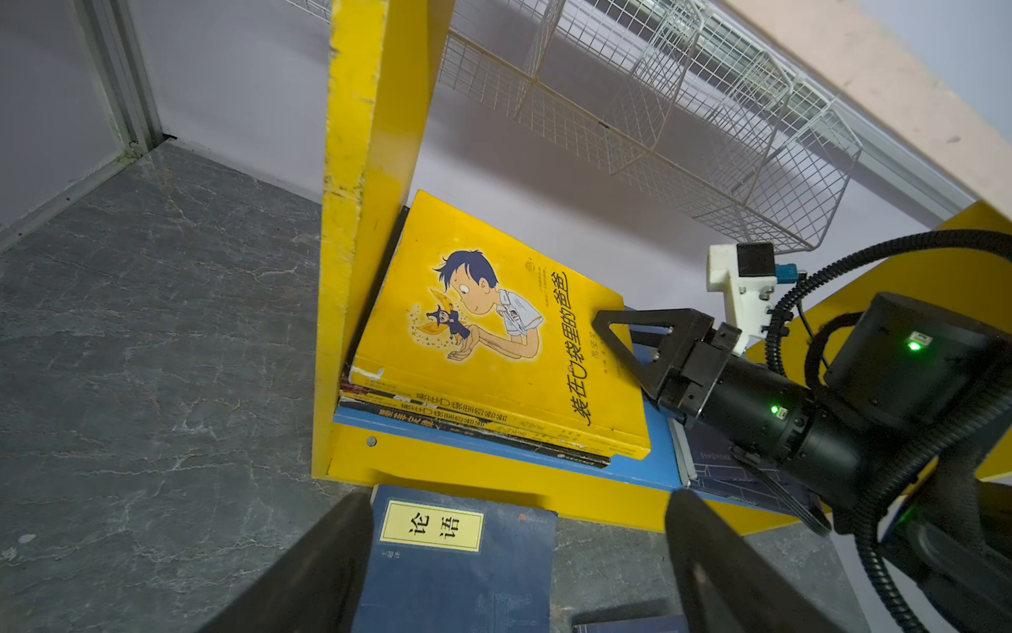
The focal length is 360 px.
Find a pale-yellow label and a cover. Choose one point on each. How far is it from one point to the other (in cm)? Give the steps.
Pale-yellow label: at (416, 524), depth ~ 33.1 cm
Cover: at (461, 555), depth ~ 33.6 cm
Offset across the image ~ 5.1 cm
Depth offset = 33.6 - 33.1 = 0.5 cm
Straight-line distance = sqrt(offset across the image**2 + depth offset**2) = sqrt(5.1**2 + 0.5**2) = 5.1 cm
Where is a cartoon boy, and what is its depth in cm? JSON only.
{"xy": [465, 271], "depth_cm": 26.6}
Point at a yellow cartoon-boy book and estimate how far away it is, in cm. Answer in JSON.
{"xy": [479, 341], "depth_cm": 24.2}
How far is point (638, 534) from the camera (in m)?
0.443
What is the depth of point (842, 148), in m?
0.436
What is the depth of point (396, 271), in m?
0.237
